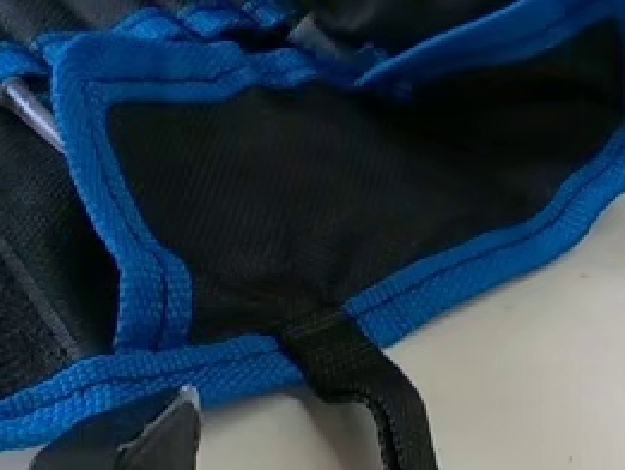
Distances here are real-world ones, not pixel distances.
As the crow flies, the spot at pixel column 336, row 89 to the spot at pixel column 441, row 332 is 6.2 cm.
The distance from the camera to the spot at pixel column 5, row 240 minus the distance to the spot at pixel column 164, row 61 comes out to -2.8 cm.
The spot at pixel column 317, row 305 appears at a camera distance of 15.5 cm.
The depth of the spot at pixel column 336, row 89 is 19.8 cm.
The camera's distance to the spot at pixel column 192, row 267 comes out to 15.2 cm.
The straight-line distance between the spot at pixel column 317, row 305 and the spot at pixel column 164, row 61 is 5.7 cm.
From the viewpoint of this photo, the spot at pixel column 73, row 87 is 16.2 cm away.
